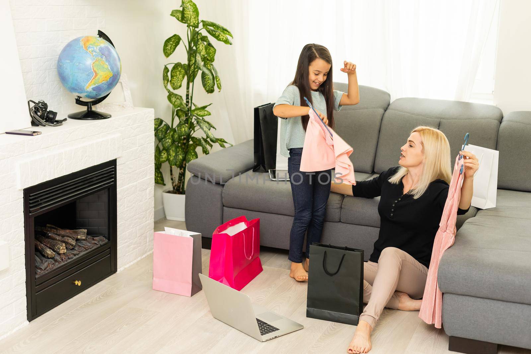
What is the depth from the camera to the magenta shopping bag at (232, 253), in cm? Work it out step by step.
Edge pixels: (238, 216), (238, 290)
Real size across the view: about 37.3 cm
Apparent size = 290 - 216 = 74 px
Focal length: about 540 px
Distance = focal length * real size / apparent size = 540 * 37.3 / 74 = 272.2 cm
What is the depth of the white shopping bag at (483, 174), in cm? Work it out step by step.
Edge pixels: (481, 146), (481, 209)
Real size across the view: about 32.2 cm
Apparent size = 209 - 146 = 63 px
Distance = focal length * real size / apparent size = 540 * 32.2 / 63 = 276.0 cm
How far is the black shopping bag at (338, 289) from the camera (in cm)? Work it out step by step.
Edge pixels: (335, 246), (336, 322)
Real size across the view: about 34.0 cm
Apparent size = sqrt((336 - 335)^2 + (322 - 246)^2) = 76 px
Distance = focal length * real size / apparent size = 540 * 34.0 / 76 = 241.6 cm
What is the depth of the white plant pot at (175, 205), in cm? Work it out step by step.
Edge pixels: (173, 193), (173, 220)
Real size across the view: about 19.3 cm
Apparent size = 220 - 193 = 27 px
Distance = focal length * real size / apparent size = 540 * 19.3 / 27 = 386.0 cm
